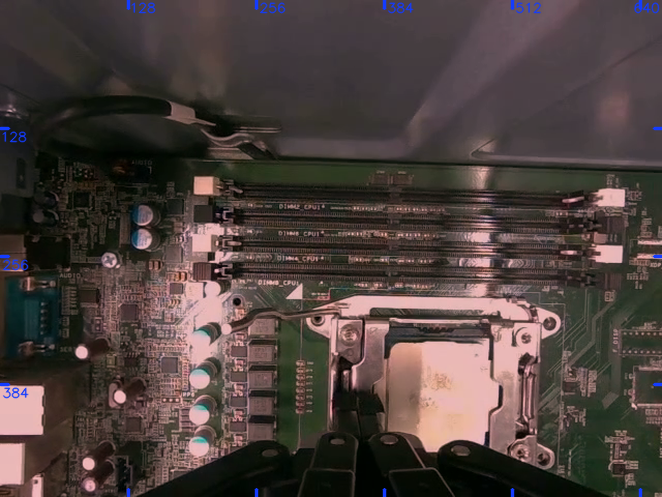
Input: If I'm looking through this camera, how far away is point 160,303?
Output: ~6.5 inches
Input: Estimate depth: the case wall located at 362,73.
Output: ~3.7 inches
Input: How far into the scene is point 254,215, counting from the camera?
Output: ~6.4 inches
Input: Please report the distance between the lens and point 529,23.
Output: ~2.6 inches
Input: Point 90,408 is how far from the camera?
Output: ~6.5 inches
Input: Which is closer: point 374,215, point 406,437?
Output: point 406,437
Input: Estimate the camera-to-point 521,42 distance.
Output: ~2.9 inches
